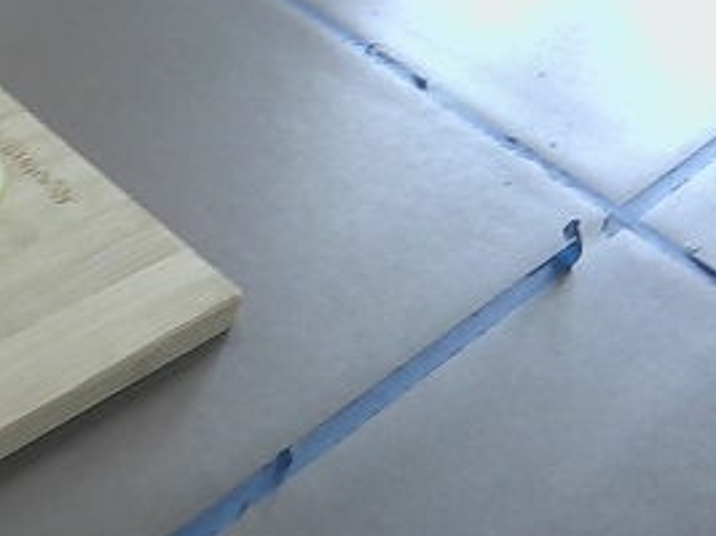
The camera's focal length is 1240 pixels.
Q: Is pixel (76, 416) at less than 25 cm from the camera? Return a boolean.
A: False
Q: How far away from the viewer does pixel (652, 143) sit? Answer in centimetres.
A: Looks like 69.1 cm.
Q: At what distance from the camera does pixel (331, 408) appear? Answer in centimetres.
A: Estimated at 49.1 cm.
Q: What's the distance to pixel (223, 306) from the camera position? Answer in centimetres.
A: It's about 49.7 cm away.
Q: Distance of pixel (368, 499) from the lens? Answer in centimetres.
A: Maybe 46.5 cm.
